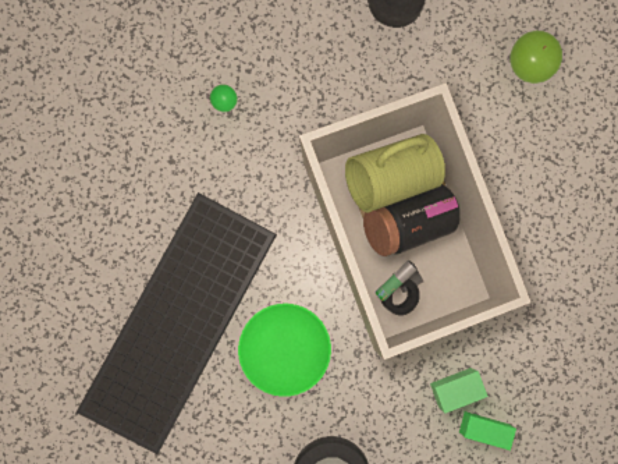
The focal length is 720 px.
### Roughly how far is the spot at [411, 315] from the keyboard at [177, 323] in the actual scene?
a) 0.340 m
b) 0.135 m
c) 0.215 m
a) 0.340 m

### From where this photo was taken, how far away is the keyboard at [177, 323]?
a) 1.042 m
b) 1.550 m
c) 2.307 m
a) 1.042 m

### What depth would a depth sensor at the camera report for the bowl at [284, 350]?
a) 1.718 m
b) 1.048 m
b) 1.048 m

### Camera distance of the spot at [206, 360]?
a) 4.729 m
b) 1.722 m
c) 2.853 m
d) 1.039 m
d) 1.039 m

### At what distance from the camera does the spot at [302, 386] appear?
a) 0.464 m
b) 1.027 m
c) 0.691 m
b) 1.027 m

